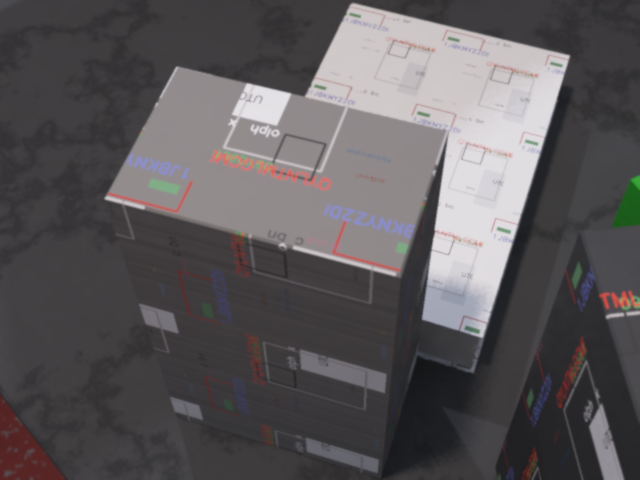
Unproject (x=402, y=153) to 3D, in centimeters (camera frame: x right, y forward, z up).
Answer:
(2.7, 32.0, 2.8)

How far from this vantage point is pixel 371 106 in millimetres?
508

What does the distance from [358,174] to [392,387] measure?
0.093 m

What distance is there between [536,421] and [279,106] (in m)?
0.144

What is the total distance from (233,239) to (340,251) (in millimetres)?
34

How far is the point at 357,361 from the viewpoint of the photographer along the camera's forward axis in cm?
34.9

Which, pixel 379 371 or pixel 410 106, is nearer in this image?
pixel 379 371

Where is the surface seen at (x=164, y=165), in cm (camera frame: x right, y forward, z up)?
(-5.0, 31.9, 2.4)

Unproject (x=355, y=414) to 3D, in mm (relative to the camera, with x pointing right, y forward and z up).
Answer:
(14, 387, -68)

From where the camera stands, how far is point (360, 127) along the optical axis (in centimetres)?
32.6

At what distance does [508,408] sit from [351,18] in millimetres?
228

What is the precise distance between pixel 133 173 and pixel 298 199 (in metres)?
0.054

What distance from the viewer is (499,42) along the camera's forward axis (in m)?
0.531

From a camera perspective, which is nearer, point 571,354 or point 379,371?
point 571,354

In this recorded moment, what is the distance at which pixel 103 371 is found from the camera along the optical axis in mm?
466

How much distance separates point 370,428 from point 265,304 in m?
0.087

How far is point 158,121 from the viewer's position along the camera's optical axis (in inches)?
12.95

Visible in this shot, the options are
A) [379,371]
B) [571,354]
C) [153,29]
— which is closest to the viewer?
[571,354]

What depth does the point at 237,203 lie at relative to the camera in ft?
1.017

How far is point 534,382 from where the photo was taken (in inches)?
13.88

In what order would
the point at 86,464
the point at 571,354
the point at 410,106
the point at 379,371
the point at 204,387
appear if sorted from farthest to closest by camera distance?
1. the point at 410,106
2. the point at 86,464
3. the point at 204,387
4. the point at 379,371
5. the point at 571,354

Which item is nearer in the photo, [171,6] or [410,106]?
[410,106]

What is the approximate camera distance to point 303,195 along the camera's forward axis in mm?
311
